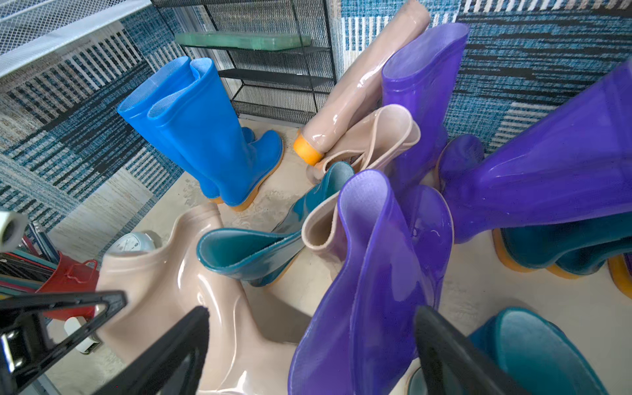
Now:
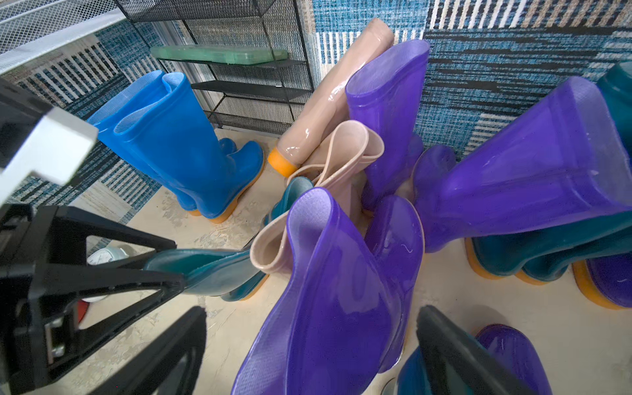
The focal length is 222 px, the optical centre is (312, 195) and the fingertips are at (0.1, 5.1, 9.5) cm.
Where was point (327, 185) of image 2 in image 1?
[374, 168]
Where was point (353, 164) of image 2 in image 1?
[396, 149]
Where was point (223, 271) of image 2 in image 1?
[275, 252]
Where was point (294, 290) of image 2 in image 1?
[350, 271]
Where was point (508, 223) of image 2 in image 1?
[550, 213]
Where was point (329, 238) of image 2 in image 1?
[385, 220]
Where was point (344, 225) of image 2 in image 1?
[396, 208]
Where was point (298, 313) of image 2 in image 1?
[359, 294]
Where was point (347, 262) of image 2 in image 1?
[396, 246]
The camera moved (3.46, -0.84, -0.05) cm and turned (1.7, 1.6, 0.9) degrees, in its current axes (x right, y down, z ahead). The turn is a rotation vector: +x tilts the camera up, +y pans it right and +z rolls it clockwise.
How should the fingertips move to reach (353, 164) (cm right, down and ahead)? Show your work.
Match in image 1: (396, 149)
Lens distortion: small
Without the rotation = (396, 149) rotated by (-1.7, -1.6, -0.9) degrees = (388, 155)
Shift in x = 388 - 353 = 35 px
Pixels from centre = 388 - 312 = 76 px
Depth = (focal length × move right - pixels from centre × move ahead) / shift = (222 × 3.46 - 76 × (-0.05)) / 35 = (768.12 - (-3.8)) / 35 = 771.92 / 35 = 22.1 cm
Right of the camera ≈ 4.1 cm
Down from the camera ≈ -2.9 cm
Offset = (right, down, depth) - fingertips = (4.1, -2.9, 22.1) - (0.1, 5.1, 9.5) = (4.0, -8.0, 12.6) cm
Is that point where the fingertips would close? no
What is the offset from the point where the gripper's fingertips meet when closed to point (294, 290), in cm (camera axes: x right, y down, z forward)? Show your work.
Match in image 1: (350, 271)
Lens distortion: small
Without the rotation = (350, 271) rotated by (-1.7, -1.6, -0.9) degrees = (345, 278)
Shift in x = 345 - 294 = 51 px
Pixels from centre = 345 - 312 = 33 px
Depth = (focal length × move right - pixels from centre × move ahead) / shift = (222 × 3.46 - 33 × (-0.05)) / 51 = (768.12 - (-1.65)) / 51 = 769.77 / 51 = 15.1 cm
Right of the camera ≈ -1.2 cm
Down from the camera ≈ 6.0 cm
Offset = (right, down, depth) - fingertips = (-1.2, 6.0, 15.1) - (0.1, 5.1, 9.5) = (-1.3, 0.9, 5.6) cm
Is that point where the fingertips would close? no
